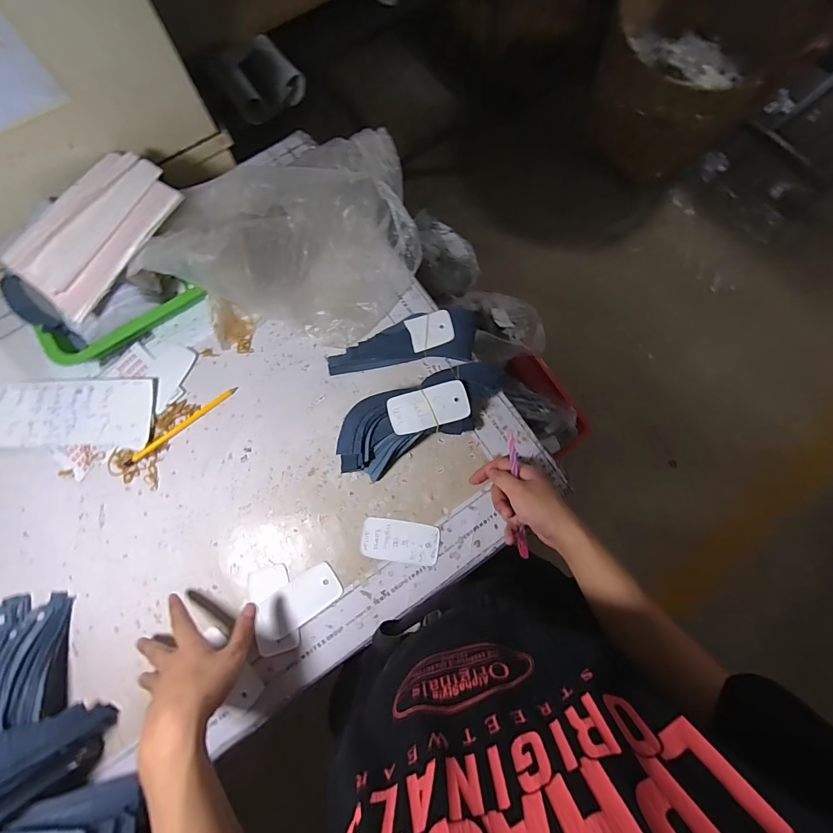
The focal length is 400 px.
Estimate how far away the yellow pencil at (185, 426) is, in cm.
56.3
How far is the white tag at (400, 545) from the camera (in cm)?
53.5
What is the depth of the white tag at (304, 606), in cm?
51.2
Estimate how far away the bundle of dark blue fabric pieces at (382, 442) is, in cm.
54.7
